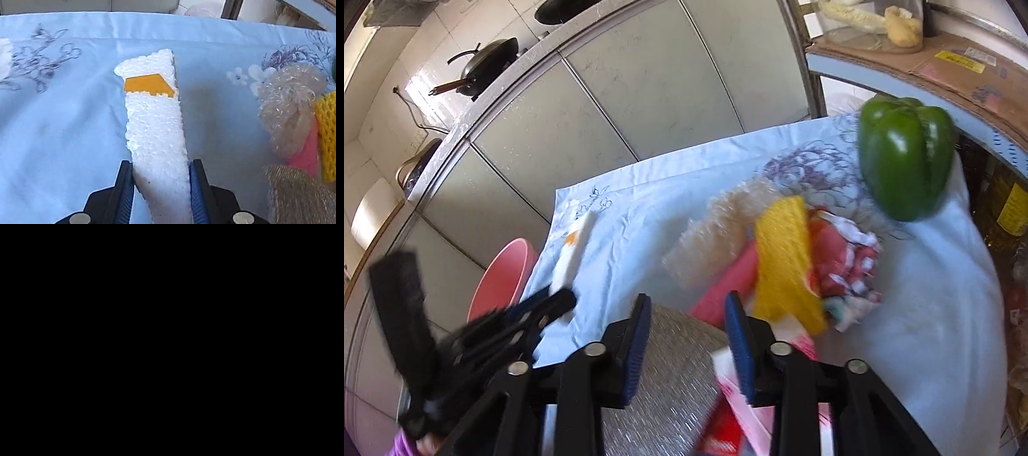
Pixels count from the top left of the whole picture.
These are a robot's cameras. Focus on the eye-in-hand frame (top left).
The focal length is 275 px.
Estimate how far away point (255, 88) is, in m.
0.258
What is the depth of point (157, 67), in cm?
15.5
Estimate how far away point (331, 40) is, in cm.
33.7
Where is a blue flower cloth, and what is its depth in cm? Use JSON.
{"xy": [22, 154], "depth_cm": 17.2}
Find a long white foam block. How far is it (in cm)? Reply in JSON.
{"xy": [157, 137], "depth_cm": 12.7}
